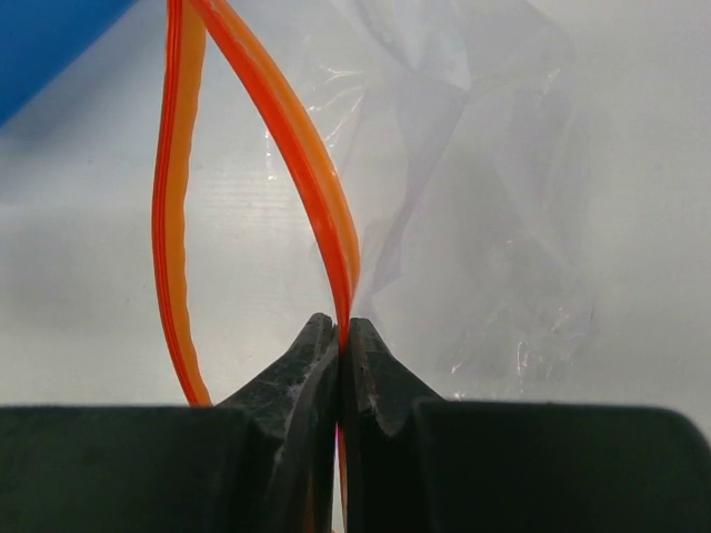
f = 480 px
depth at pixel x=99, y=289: 14.8 inches.
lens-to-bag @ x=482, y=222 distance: 13.5 inches.
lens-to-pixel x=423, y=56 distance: 13.6 inches.
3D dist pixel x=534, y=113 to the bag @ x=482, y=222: 3.3 inches.
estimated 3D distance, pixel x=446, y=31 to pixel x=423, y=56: 0.9 inches.
